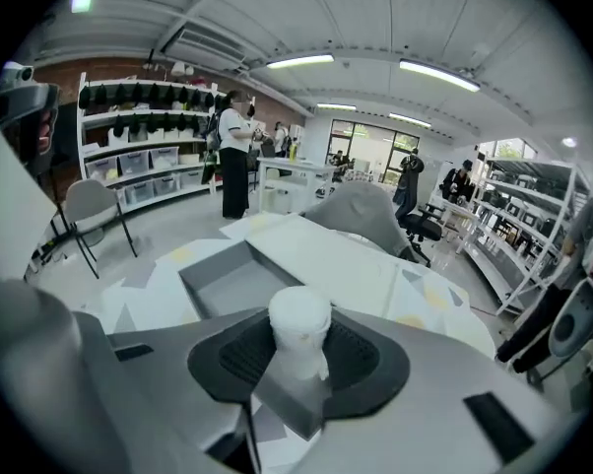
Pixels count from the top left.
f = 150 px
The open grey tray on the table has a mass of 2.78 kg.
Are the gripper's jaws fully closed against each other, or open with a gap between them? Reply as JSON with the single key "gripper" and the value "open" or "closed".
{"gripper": "open"}
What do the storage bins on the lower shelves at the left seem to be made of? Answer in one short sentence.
They seem to be made of clear plastic.
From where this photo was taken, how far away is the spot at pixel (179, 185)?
6.7 feet, roughly.
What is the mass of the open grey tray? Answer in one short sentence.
The tray has a mass of 2.78 kg.
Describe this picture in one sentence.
A fisheye view from a gripper shows a white object between its jaws above a table with an open grey tray, in a bright workshop with shelves, chairs and several people.
